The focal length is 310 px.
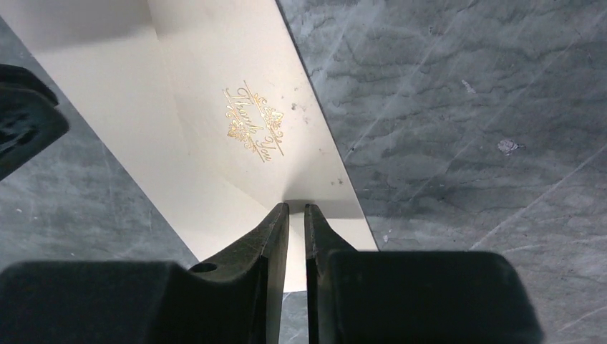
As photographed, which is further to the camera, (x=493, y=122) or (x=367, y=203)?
(x=367, y=203)

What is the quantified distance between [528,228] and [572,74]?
0.069 metres

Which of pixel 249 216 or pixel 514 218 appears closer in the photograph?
pixel 514 218

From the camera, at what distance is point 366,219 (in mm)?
151

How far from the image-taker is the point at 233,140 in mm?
139

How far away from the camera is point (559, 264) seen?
0.145 meters

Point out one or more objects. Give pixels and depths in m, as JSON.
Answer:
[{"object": "gold lettering", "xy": [253, 132], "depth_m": 0.135}]

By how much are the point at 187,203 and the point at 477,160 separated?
0.468 ft

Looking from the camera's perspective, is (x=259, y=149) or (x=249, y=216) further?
(x=249, y=216)

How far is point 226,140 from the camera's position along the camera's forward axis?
140 millimetres

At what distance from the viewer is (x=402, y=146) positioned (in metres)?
0.127

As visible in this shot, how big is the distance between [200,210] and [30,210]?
130 millimetres

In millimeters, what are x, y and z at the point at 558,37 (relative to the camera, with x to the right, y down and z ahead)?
(78, -42, 96)

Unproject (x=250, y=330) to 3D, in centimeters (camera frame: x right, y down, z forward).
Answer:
(-1.2, 3.2, 6.2)

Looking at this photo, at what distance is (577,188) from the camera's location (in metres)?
0.122

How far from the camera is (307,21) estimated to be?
0.353 ft

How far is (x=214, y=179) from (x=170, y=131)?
31mm

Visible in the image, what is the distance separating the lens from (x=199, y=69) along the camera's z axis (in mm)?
123
